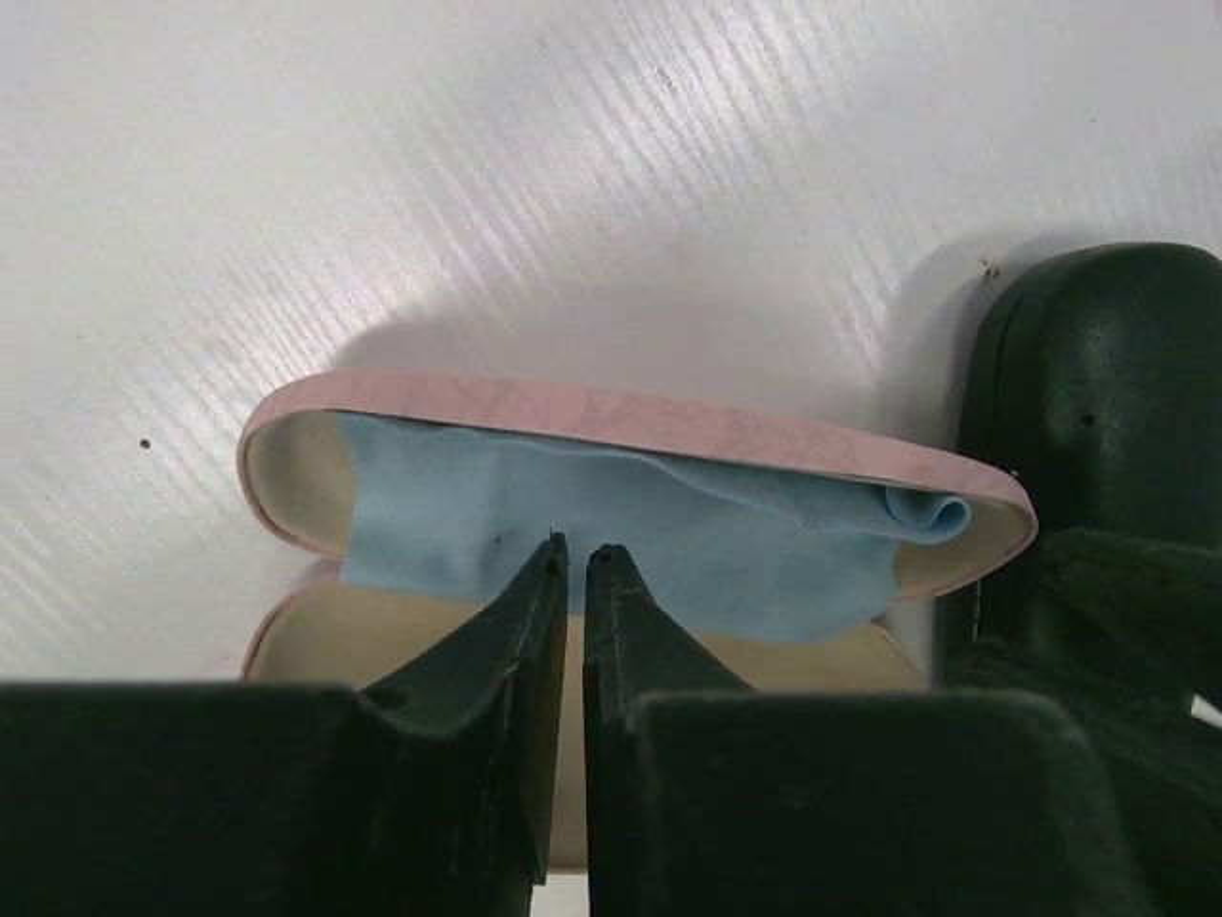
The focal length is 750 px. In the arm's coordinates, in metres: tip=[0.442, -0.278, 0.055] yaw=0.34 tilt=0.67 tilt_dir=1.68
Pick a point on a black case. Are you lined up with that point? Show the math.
Black case: pixel (1098, 402)
Where the gripper would land if it went straight down: (573, 535)
Offset right in the image ≈ 0.110 m
Offset up in the image ≈ 0.029 m
Image right, in the arm's axes = (cos(yaw), sin(yaw)) = (cos(0.34), sin(0.34)) = (0.943, 0.333)
Image up, in the arm's axes = (-sin(yaw), cos(yaw)) = (-0.333, 0.943)
Move = offset right × image right + offset up × image up = 0.110 × (0.943, 0.333) + 0.029 × (-0.333, 0.943) = (0.094, 0.064) m
Target = tip + move = (0.442, -0.278) + (0.094, 0.064) = (0.536, -0.214) m
Distance to move = √(0.094² + 0.064²) = 0.114 m
Lined up (within 0.02 m)? 0.114 ≥ 0.02, so no
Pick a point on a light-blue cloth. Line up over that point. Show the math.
Light-blue cloth: pixel (650, 537)
Where the gripper would land if it went straight down: (573, 535)
Offset right in the image ≈ 0.016 m
Offset up in the image ≈ -0.002 m
Image right, in the arm's axes = (cos(yaw), sin(yaw)) = (cos(0.34), sin(0.34)) = (0.943, 0.333)
Image up, in the arm's axes = (-sin(yaw), cos(yaw)) = (-0.333, 0.943)
Move = offset right × image right + offset up × image up = 0.016 × (0.943, 0.333) + (-0.002) × (-0.333, 0.943) = (0.016, 0.003) m
Target = tip + move = (0.442, -0.278) + (0.016, 0.003) = (0.458, -0.275) m
Distance to move = √(0.016² + 0.003²) = 0.016 m
Lined up already (within 0.02 m)? 0.016 < 0.02, so yes
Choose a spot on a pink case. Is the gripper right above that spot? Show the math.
Pink case: pixel (631, 409)
Where the gripper would land if it went straight down: (573, 535)
Offset right in the image ≈ 0.006 m
Offset up in the image ≈ 0.033 m
Image right, in the arm's axes = (cos(yaw), sin(yaw)) = (cos(0.34), sin(0.34)) = (0.943, 0.333)
Image up, in the arm's axes = (-sin(yaw), cos(yaw)) = (-0.333, 0.943)
Move = offset right × image right + offset up × image up = 0.006 × (0.943, 0.333) + 0.033 × (-0.333, 0.943) = (-0.005, 0.033) m
Target = tip + move = (0.442, -0.278) + (-0.005, 0.033) = (0.437, -0.245) m
Distance to move = √((-0.005)² + 0.033²) = 0.033 m
Lined up (within 0.02 m)? 0.033 ≥ 0.02, so no
